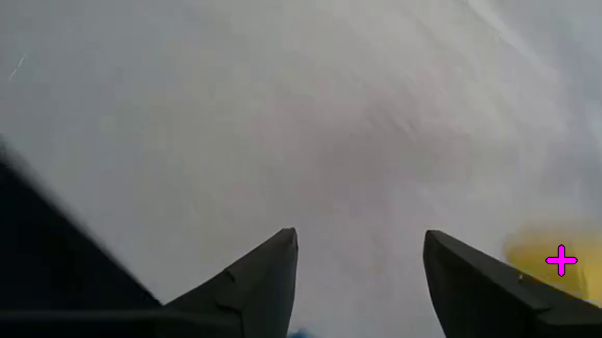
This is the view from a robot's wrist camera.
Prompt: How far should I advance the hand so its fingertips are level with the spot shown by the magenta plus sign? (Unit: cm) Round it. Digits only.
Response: 8

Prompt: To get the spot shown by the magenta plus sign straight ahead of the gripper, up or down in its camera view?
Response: down

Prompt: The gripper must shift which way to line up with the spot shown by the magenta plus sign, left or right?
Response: right

